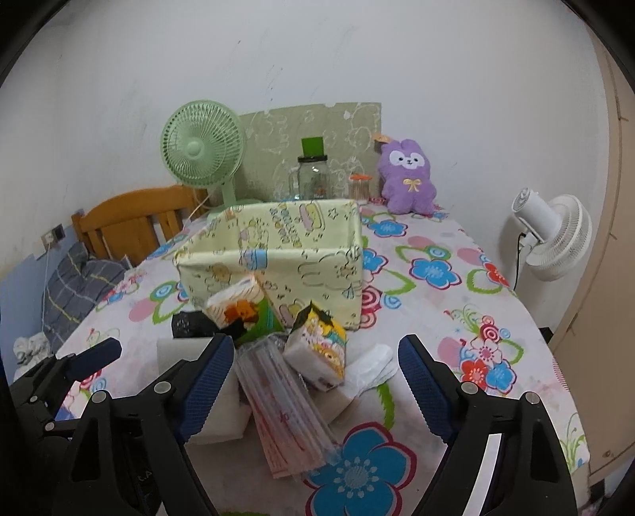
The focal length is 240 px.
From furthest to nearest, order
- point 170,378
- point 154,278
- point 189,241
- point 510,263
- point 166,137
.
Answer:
point 510,263 → point 166,137 → point 154,278 → point 189,241 → point 170,378

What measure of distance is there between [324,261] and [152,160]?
858 millimetres

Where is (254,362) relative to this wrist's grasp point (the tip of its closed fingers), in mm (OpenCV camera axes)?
(-45, 29, 35)

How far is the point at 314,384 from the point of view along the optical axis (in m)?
0.182

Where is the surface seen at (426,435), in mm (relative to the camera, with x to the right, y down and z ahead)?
(88, 129, 148)

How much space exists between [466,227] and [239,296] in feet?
2.487

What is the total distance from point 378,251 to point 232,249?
23.4 centimetres

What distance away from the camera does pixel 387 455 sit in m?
0.140

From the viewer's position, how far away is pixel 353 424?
16.7 centimetres

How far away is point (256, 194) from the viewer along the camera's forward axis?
0.728 metres

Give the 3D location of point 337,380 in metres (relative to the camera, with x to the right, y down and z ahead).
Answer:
(0.017, 0.085, 0.179)

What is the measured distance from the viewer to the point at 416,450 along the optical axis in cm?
13.9

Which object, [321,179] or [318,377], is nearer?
[318,377]

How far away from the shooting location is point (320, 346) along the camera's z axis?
18.5 centimetres

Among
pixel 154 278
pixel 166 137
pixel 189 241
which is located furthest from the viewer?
pixel 166 137

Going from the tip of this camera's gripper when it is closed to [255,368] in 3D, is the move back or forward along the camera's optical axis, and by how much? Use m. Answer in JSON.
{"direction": "forward", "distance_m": 0.032}

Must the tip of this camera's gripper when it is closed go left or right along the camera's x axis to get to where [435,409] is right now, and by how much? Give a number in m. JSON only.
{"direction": "right", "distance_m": 0.041}

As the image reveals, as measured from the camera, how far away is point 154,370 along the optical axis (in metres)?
0.218

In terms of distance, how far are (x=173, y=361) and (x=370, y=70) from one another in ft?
2.457

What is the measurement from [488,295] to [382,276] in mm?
159

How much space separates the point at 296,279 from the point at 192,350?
11.4cm

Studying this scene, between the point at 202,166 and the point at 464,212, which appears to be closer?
the point at 202,166

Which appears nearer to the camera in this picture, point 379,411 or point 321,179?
point 379,411

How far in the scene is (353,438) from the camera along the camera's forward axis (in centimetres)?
15.7

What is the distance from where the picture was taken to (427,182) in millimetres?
525

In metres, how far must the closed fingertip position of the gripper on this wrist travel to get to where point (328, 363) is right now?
0.059

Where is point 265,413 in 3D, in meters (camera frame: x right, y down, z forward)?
(-0.034, 0.095, 0.143)
